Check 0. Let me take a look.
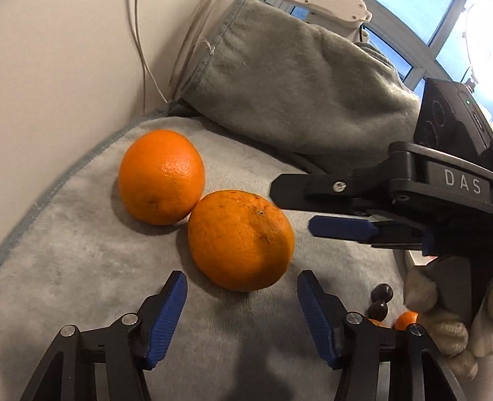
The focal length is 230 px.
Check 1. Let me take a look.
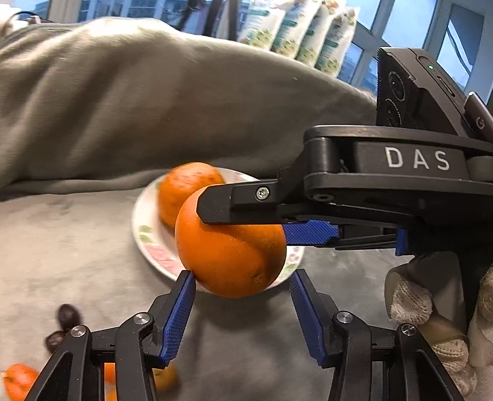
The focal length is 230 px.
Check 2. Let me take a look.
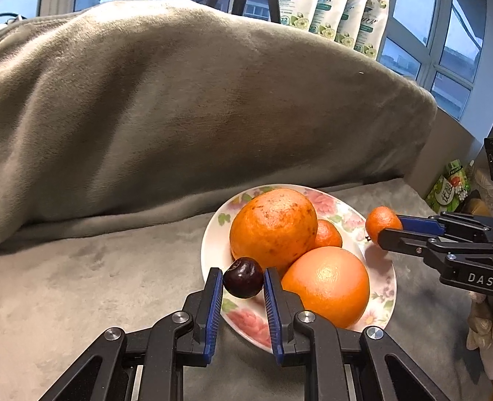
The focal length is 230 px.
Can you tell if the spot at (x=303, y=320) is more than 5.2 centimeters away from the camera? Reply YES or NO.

YES.

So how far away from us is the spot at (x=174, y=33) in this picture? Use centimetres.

It's 12.6 centimeters away.

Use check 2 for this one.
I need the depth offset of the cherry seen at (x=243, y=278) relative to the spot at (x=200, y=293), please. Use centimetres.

It's 2.2 centimeters deeper.

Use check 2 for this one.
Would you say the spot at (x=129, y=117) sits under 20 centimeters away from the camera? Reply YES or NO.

YES.

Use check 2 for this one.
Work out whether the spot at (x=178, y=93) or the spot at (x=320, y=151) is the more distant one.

The spot at (x=320, y=151), by depth.

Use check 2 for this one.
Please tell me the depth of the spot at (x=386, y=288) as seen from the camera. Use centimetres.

Somewhere near 16.6 centimeters.

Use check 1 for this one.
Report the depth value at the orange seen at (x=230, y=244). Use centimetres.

About 10.7 centimeters.

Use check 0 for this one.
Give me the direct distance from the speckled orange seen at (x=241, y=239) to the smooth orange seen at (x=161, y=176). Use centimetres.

I get 6.0 centimeters.

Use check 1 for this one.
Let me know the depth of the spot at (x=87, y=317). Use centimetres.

I'd say 13.3 centimeters.

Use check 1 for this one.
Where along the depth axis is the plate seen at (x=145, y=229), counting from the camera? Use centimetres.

Looks like 19.7 centimeters.

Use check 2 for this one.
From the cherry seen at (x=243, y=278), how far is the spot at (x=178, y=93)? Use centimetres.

Looks like 13.8 centimeters.

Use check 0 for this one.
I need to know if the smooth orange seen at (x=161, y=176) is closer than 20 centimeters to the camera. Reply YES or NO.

YES.

